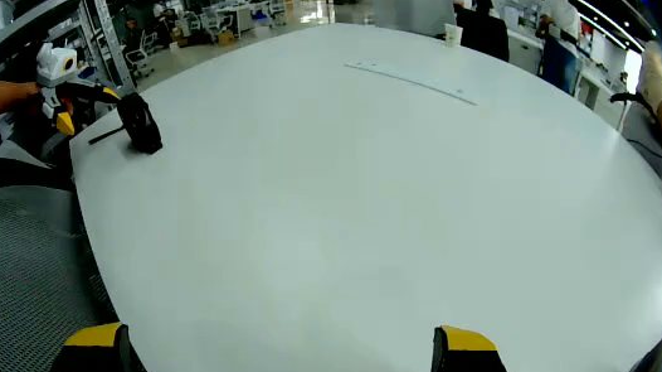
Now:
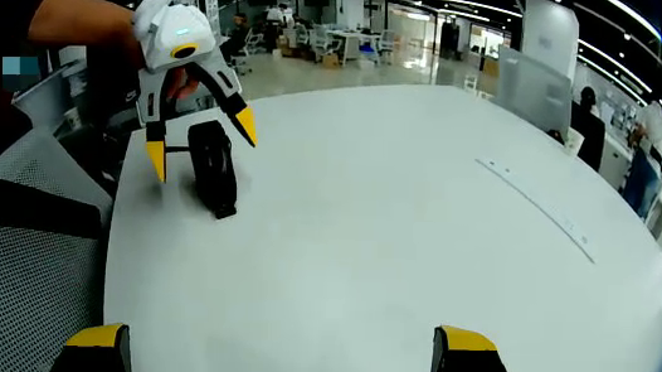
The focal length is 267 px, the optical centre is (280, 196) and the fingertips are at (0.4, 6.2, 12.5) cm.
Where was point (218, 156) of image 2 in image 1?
[141, 114]
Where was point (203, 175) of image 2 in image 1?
[135, 131]
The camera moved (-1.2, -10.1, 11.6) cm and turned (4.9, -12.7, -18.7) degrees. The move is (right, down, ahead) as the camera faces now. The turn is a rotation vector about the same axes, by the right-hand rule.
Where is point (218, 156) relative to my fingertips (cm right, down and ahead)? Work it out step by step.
Match in image 1: (141, 114)
Lens distortion: too large to triangulate
Depth ≈ 29.6 cm
Right of the camera ≈ -7.1 cm
Down from the camera ≈ -4.5 cm
From the fingertips = (right, down, depth) − fingertips = (-7.1, -4.5, 29.6) − (0.4, 6.2, 12.5) = (-7.5, -10.7, 17.1) cm
If I closed now, would that point be between the fingertips? no
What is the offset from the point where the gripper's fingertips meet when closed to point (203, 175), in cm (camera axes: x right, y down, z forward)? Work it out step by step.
Match in image 1: (135, 131)
Lens distortion: too large to triangulate
Depth ≈ 29.8 cm
Right of the camera ≈ -8.9 cm
Down from the camera ≈ -2.4 cm
From the fingertips = (right, down, depth) − fingertips = (-8.9, -2.4, 29.8) − (0.4, 6.2, 12.5) = (-9.3, -8.6, 17.3) cm
If I closed now, would that point be between the fingertips? no
